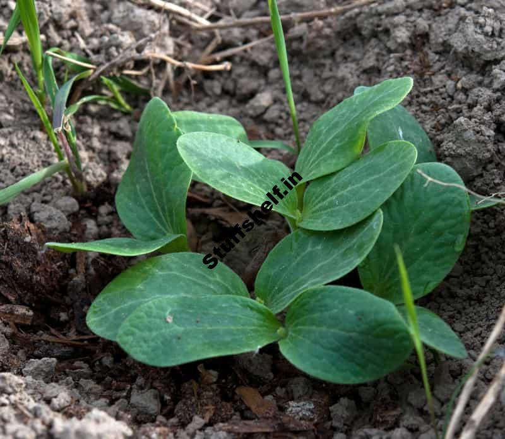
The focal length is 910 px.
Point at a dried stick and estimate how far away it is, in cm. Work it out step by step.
Pixel: (189, 64)
Edge pixels: (144, 54), (229, 69)
Size in the image = √((229 − 144)² + (69 − 54)²) = 86 px
Physical size ≈ 3.6 cm
Distance from the camera = focal length × physical size ÷ size in the image = 910 × 3.6 ÷ 86 = 38.1 cm
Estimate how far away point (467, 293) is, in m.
0.308
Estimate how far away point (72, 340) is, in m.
0.315
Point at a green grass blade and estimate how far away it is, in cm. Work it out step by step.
Pixel: (41, 114)
Edge pixels: (16, 64), (64, 158)
Size in the image = √((64 − 16)² + (158 − 64)²) = 106 px
Physical size ≈ 3.9 cm
Distance from the camera = focal length × physical size ÷ size in the image = 910 × 3.9 ÷ 106 = 33.5 cm
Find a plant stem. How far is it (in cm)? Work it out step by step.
Pixel: (72, 165)
Edge pixels: (59, 130), (82, 192)
Size in the image = √((82 − 59)² + (192 − 130)²) = 66 px
Physical size ≈ 2.6 cm
Distance from the camera = focal length × physical size ÷ size in the image = 910 × 2.6 ÷ 66 = 35.8 cm
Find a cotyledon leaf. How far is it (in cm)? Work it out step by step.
Pixel: (197, 328)
Edge pixels: (117, 336), (278, 321)
Size in the image = √((278 − 117)² + (336 − 321)²) = 162 px
Physical size ≈ 4.9 cm
Distance from the camera = focal length × physical size ÷ size in the image = 910 × 4.9 ÷ 162 = 27.5 cm
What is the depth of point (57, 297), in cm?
32.6
